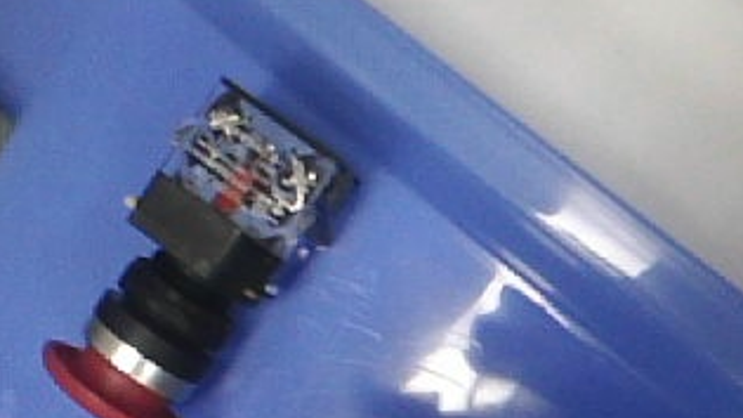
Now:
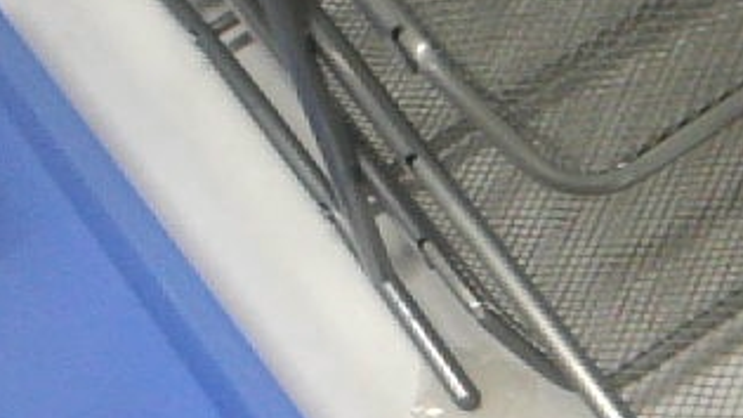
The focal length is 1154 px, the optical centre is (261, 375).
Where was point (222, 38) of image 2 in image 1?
out of view
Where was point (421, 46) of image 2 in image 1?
out of view
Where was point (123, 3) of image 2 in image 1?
out of view
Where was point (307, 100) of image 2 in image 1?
out of view
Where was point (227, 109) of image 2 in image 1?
out of view
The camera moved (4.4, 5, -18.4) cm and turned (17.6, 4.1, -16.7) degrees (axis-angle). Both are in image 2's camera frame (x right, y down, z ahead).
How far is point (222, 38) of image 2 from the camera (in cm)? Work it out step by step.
Same point in image 1: out of view, so can't triangulate
Depth by eye ≈ 49.0 cm
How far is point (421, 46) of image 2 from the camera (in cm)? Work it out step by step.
Same point in image 1: out of view, so can't triangulate
Depth by eye ≈ 26.8 cm
